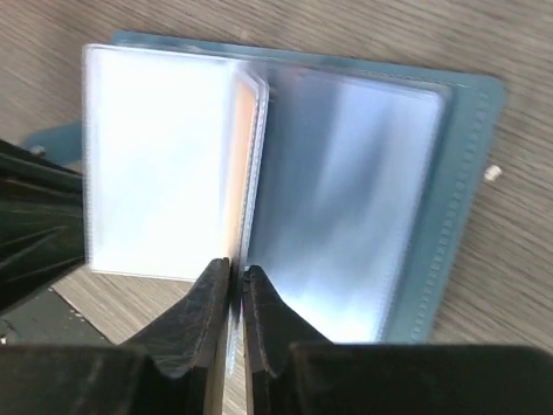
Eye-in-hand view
Q: Is the camera closer to pixel (391, 284) than to pixel (447, 76)?
A: Nope
Q: What's the z-distance of pixel (402, 96) from the camera?
A: Depth: 151 mm.
Q: Verify: pixel (71, 27) has smaller depth from the camera than pixel (426, 267).
A: Nope
Q: Give the depth of pixel (523, 316) relative to the camera.
A: Pixel (523, 316) sits about 153 mm away.
Q: What's the z-distance of pixel (490, 129) from the camera?
A: Pixel (490, 129) sits about 144 mm away.
